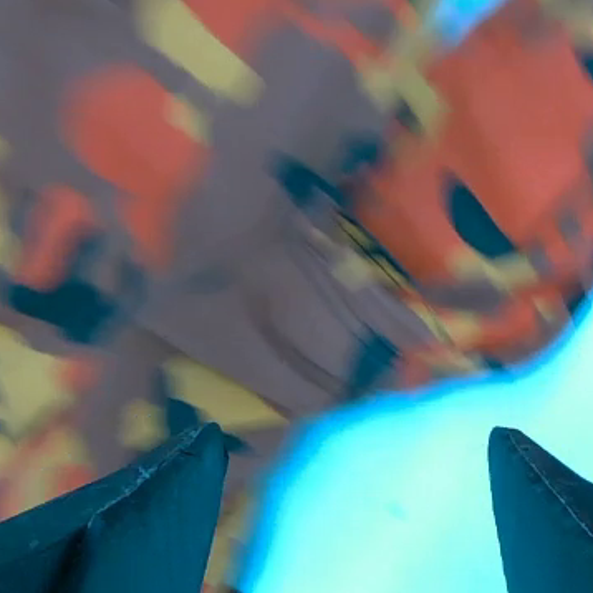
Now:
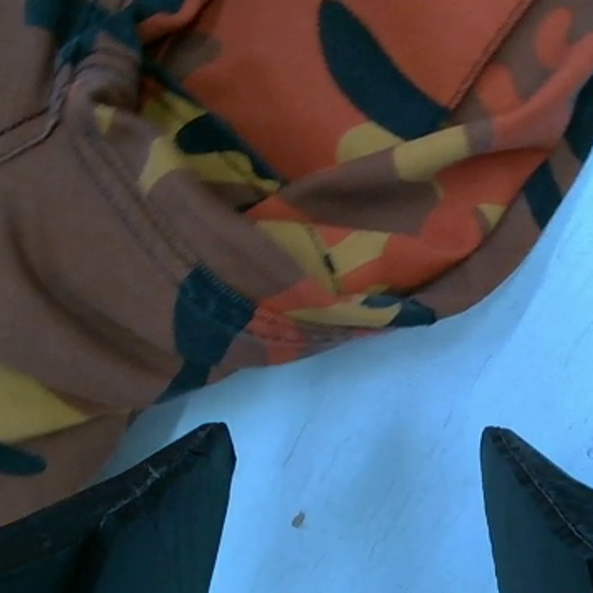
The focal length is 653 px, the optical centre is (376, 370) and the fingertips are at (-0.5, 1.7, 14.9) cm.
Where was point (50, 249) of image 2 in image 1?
[271, 309]
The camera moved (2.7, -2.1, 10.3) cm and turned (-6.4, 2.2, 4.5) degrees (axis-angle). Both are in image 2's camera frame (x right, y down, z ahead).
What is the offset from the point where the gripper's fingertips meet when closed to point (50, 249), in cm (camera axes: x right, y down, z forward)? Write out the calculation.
Match in image 1: (271, 309)
Lens distortion: small
Corrected for the turn = (271, 309) rotated by (6.4, -2.2, -4.5) degrees = (236, 243)
Disparity in x = 236 - 50 = 186 px
Pixels from centre = 236 - 376 = -140 px
Depth = (focal length × move right - pixels from centre × move ahead) / disparity = (653 × 2.7 - (-140) × 10.3) / 186 = (1763.1 - (-1442)) / 186 = 3205.1 / 186 = 17.2 cm
Right of the camera = (x - centre x) × depth / focal length = (50 - 376) × 17.2 / 653 = -8.6 cm
Down from the camera = (y - centre y) × depth / focal length = (249 - 370) × 17.2 / 653 = -3.2 cm
From the fingertips = (right, down, depth) - fingertips = (-8.6, -3.2, 17.2) - (-0.5, 1.7, 14.9) = (-8.1, -4.9, 2.3) cm
Between the fingers? no
